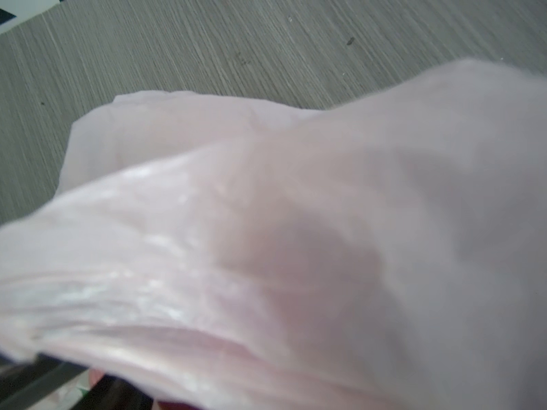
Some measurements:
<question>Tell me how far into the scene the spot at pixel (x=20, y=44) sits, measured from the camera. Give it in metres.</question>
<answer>0.206 metres</answer>
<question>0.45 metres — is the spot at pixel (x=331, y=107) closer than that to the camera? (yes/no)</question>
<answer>yes</answer>
